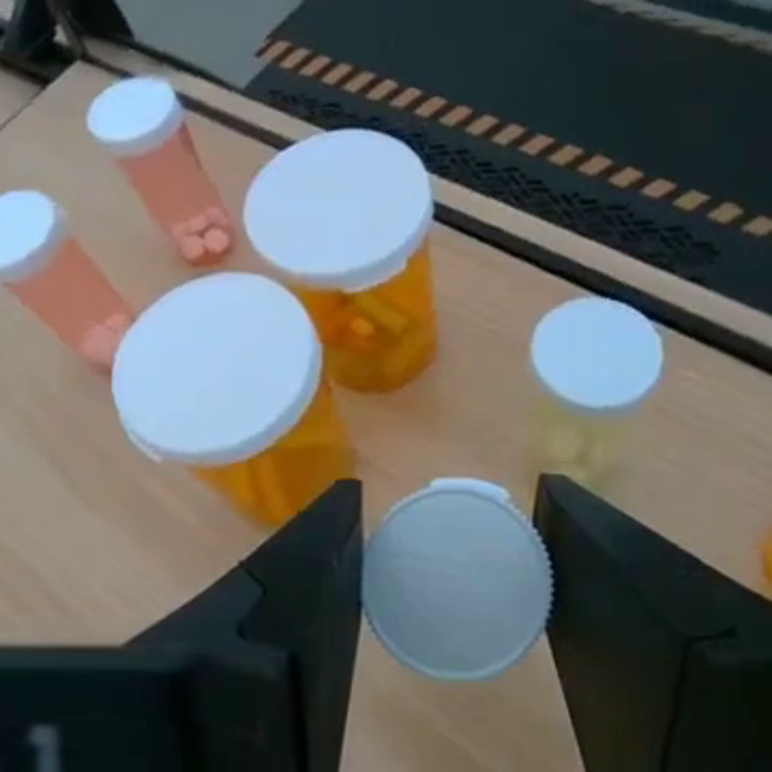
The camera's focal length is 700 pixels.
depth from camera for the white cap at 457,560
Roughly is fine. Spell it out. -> Four inches
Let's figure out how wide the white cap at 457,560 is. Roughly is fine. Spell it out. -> One inch
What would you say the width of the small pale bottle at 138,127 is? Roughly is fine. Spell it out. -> One inch
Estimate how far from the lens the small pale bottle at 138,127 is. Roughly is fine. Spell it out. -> Eight inches
